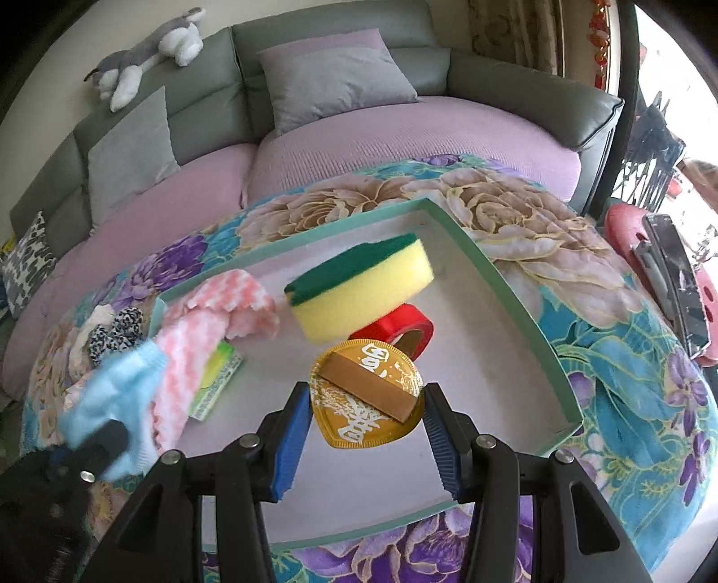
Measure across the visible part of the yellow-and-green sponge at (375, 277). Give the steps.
Actual size ≈ 7.7 cm
Endpoints: (298, 320), (424, 250)
Size in the image = sqrt((424 - 298)^2 + (320 - 250)^2) = 144 px
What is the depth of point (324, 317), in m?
0.131
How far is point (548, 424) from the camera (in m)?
0.142
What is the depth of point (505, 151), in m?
0.419
